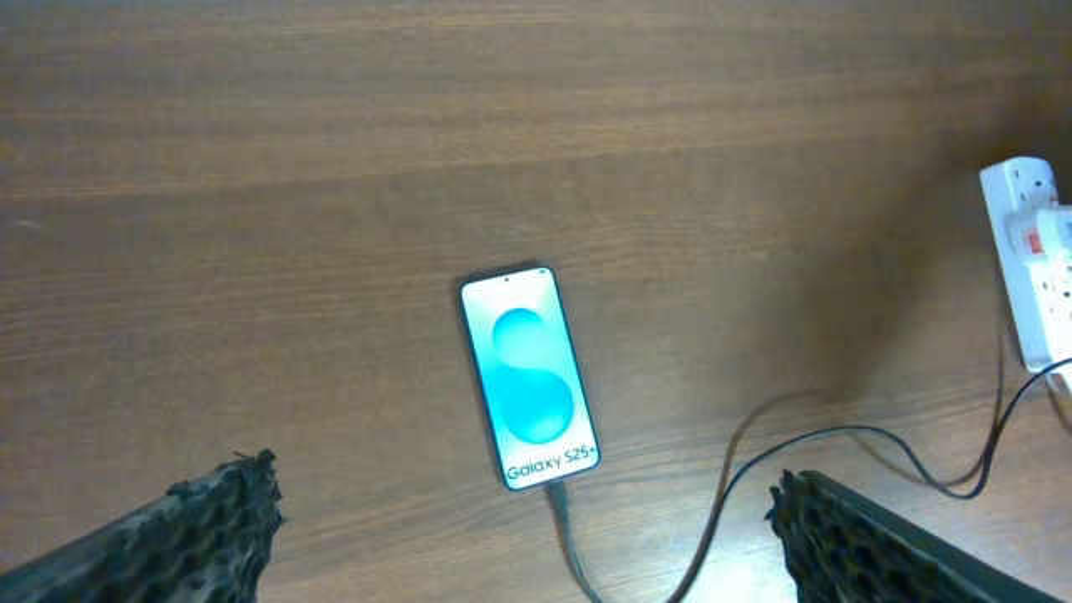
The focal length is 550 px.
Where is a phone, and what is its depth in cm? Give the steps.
Pixel: (511, 302)
Edges: (503, 273), (554, 478)
Apparent span = sqrt((554 - 503)^2 + (478 - 273)^2) = 211 px
True span: about 15.8 cm
Depth = focal length * true span / apparent span = 550 * 15.8 / 211 = 41.2 cm
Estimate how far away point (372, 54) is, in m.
0.43
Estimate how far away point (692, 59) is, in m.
0.49
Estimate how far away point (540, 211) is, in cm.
43.8
